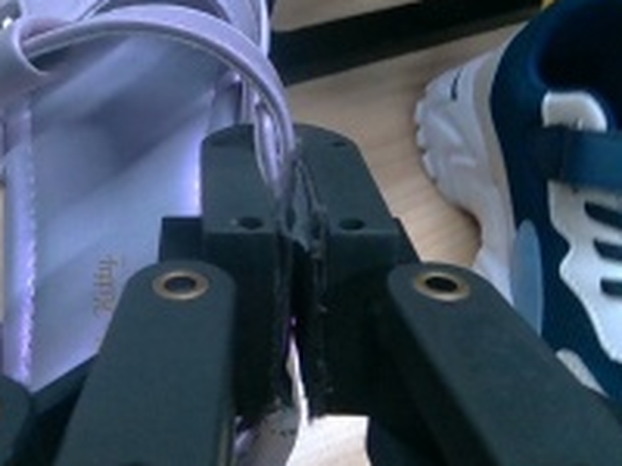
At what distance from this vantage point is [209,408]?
5.9cm

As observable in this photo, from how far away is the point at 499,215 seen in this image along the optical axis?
0.968 ft

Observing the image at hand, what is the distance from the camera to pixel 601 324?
24.5 cm

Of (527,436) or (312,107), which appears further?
(312,107)

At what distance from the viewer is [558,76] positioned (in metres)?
0.293

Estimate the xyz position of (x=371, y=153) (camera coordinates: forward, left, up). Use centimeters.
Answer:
(33.7, -2.9, 3.9)

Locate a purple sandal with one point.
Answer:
(104, 116)

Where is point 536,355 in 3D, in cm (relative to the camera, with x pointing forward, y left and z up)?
(6.8, -2.1, -1.2)

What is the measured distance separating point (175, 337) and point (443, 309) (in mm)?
28

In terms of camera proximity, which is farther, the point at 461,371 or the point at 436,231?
the point at 436,231

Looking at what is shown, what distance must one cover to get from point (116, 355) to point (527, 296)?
222 mm

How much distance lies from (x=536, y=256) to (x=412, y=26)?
0.607ft

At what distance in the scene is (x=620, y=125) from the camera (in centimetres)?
29.8

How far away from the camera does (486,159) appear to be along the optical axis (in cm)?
30.6

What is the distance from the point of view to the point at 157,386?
0.198ft

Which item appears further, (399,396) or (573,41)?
(573,41)

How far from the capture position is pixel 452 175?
32.5 centimetres

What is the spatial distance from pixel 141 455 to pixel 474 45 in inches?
15.87
